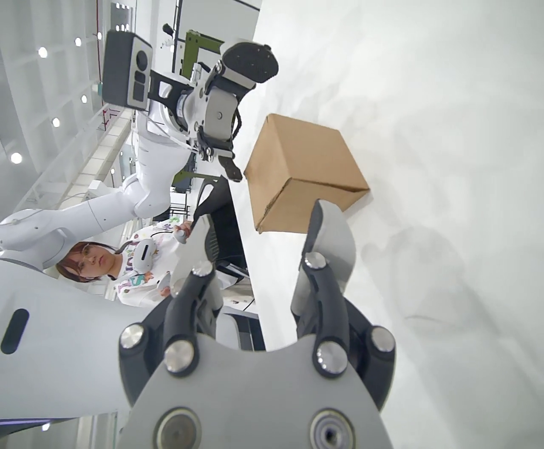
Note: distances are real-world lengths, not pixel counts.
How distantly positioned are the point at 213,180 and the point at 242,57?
95.3 cm

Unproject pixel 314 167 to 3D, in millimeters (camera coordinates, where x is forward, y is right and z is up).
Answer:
(168, 38, 38)

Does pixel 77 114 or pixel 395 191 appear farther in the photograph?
pixel 77 114

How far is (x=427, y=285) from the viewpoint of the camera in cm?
13.0

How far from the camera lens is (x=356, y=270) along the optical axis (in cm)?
18.8

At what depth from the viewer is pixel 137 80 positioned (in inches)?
7.53

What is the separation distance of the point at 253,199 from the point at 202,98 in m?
0.140

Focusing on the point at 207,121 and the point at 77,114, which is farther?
the point at 77,114

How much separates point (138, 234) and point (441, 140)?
116.4 centimetres

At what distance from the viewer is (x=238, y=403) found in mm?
47

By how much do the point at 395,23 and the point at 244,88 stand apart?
155 mm

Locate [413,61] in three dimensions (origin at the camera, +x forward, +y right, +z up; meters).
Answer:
(0.143, 0.110, 0.115)

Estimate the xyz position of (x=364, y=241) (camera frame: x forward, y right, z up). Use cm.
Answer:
(18.1, 8.7, -2.6)

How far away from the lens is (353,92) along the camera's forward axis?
200 mm

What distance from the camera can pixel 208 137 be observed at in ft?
0.815

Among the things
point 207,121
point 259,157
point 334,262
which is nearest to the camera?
point 334,262

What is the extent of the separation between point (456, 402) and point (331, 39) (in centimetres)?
34.8

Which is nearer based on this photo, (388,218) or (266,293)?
(388,218)

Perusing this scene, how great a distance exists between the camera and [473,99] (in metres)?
0.109

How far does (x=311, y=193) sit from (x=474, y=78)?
0.124 metres

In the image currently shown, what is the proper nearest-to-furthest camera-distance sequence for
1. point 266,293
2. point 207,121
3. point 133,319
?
point 207,121 → point 266,293 → point 133,319

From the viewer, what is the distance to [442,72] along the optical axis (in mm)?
125

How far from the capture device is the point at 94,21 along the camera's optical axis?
4.439 meters
